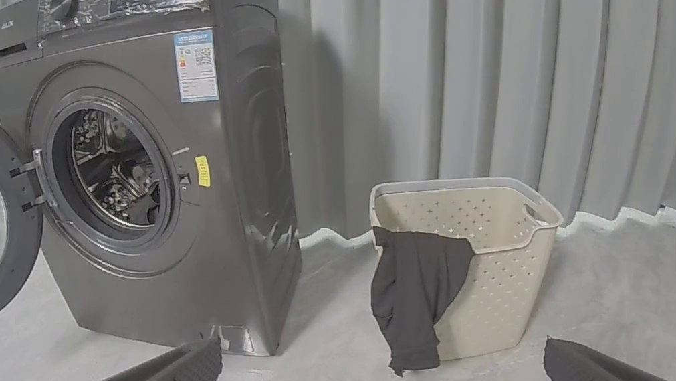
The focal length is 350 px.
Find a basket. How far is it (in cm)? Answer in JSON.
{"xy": [505, 220], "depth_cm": 86.0}
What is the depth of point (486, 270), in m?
0.642
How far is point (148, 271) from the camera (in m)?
0.644
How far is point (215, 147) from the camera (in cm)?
54.8
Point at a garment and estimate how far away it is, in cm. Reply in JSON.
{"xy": [421, 270], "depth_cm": 57.5}
